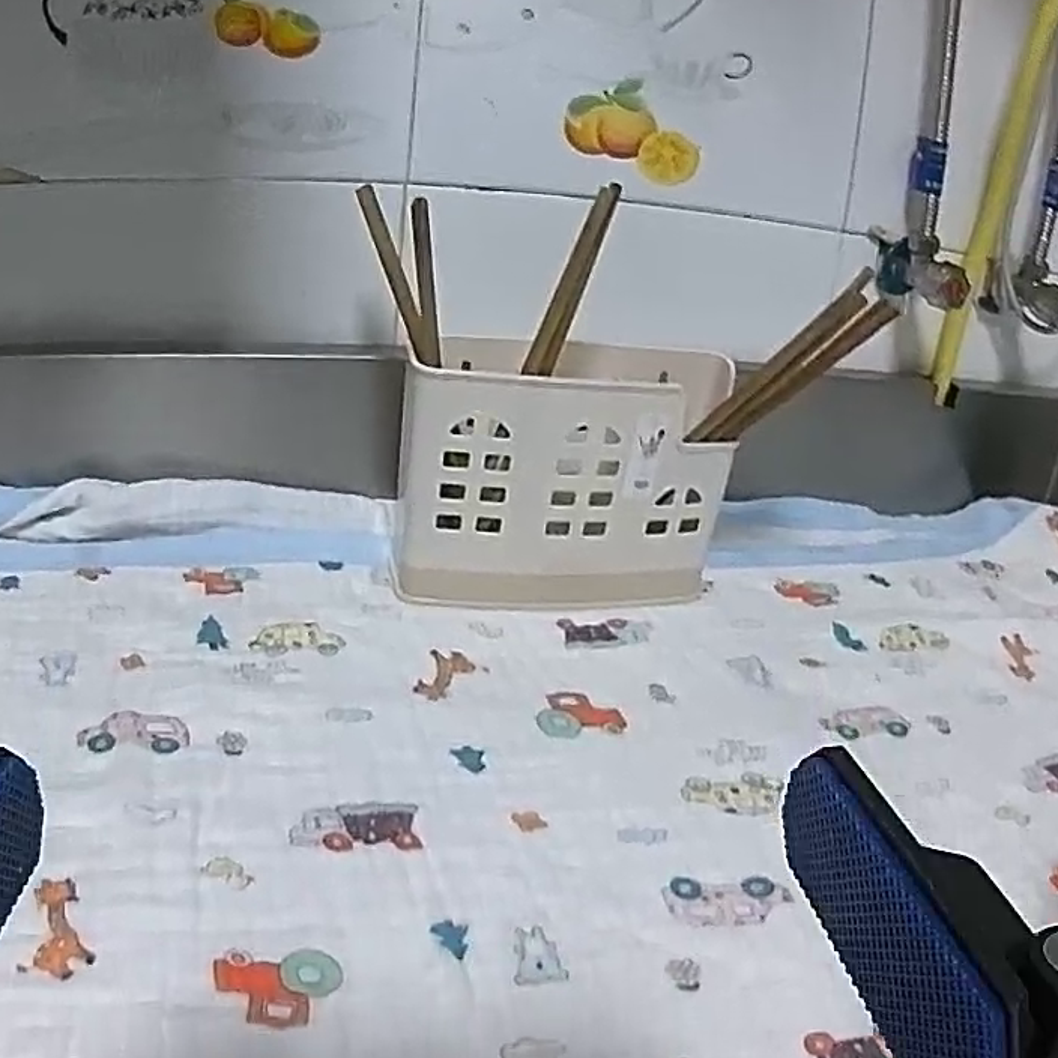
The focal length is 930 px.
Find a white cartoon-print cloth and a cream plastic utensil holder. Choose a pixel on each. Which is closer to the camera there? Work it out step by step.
White cartoon-print cloth: pixel (414, 982), depth ≈ 30.1 cm
Cream plastic utensil holder: pixel (564, 487), depth ≈ 51.0 cm
Comparison: 30.1 < 51.0
Closer to the camera: white cartoon-print cloth
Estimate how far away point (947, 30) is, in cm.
52.5
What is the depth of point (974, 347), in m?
0.686
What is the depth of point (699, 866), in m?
0.360
